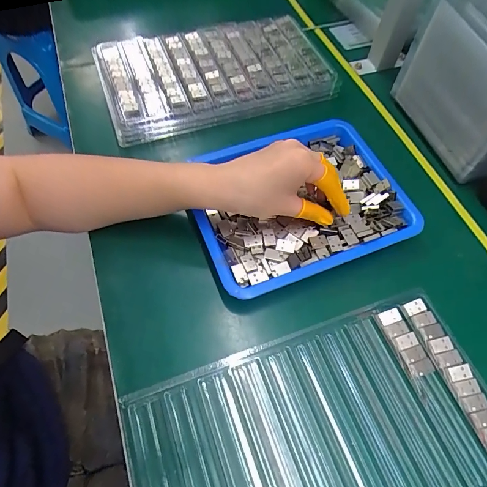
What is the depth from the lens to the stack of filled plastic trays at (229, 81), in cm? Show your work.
Edge pixels: (105, 98), (316, 49)
Actual size across the view ≈ 29.7 cm
Apparent size = sqrt((316 - 105)^2 + (98 - 49)^2) = 217 px
Focal length ≈ 350 px
Depth = focal length * actual size / apparent size = 350 * 29.7 / 217 = 47.9 cm
